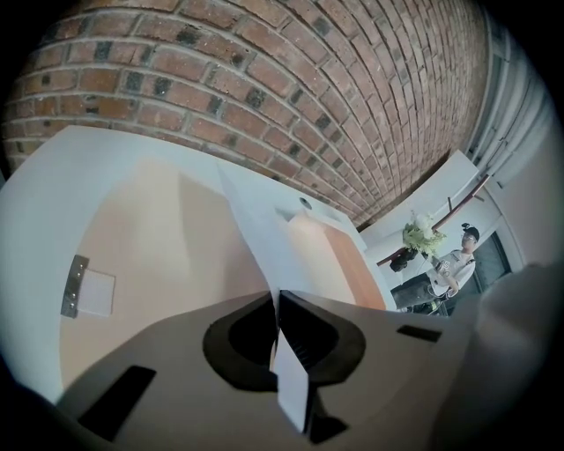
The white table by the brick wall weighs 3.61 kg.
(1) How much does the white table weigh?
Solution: 3.61 kg
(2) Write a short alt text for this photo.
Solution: A wide-angle gripper view of a white table beside a brick wall, with a person and some flowers in the background.
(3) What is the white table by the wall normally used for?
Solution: It is used for putting things on or working at.
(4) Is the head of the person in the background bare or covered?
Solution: Covered
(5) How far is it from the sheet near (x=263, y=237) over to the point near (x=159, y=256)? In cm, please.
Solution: 16.5 centimetres
